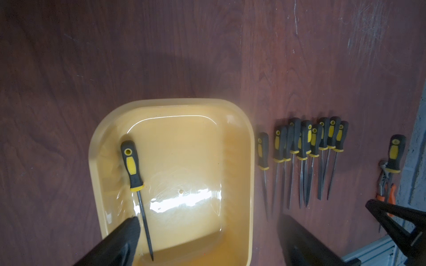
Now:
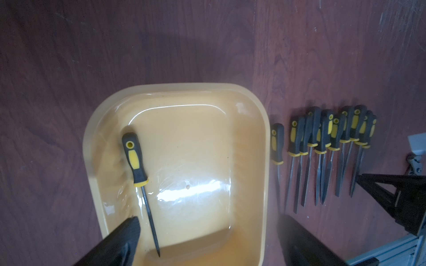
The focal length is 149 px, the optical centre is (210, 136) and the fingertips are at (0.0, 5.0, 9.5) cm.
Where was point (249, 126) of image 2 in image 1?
[237, 135]
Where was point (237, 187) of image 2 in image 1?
[227, 191]
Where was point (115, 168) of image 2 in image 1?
[113, 173]
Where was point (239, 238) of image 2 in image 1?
[230, 240]
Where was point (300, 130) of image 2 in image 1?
[282, 138]
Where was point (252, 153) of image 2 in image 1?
[240, 159]
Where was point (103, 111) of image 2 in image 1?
[106, 123]
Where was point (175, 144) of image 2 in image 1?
[170, 151]
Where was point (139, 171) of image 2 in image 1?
[136, 176]
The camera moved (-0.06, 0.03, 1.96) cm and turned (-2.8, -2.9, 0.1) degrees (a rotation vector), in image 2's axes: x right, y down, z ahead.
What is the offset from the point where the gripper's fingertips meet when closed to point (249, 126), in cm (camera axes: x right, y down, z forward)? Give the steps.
Match in image 1: (237, 135)
Lens distortion: small
With the camera's turn undone = (237, 135) rotated by (2.8, 2.9, -0.1) degrees = (245, 128)
Shift in x = 245 - 249 = -4 px, too small to triangulate
Depth ≈ 17.3 cm
Right of the camera ≈ 4.6 cm
Down from the camera ≈ -1.0 cm
From the fingertips = (right, down, depth) - fingertips = (4.6, -1.0, 17.3) - (0.0, 5.0, 9.5) = (4.6, -6.0, 7.8) cm
Between the fingers? no
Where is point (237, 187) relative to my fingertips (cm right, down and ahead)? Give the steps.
Match in image 1: (227, 191)
Lens distortion: small
With the camera's turn undone = (227, 191) rotated by (2.8, 2.9, -0.1) degrees = (234, 183)
Shift in y = 183 - 187 = -4 px, too small to triangulate
Depth ≈ 22.0 cm
Right of the camera ≈ 4.0 cm
Down from the camera ≈ 7.2 cm
From the fingertips = (right, down, depth) - fingertips = (4.0, 7.2, 22.0) - (0.0, 5.0, 9.5) = (4.0, 2.2, 12.5) cm
Between the fingers? no
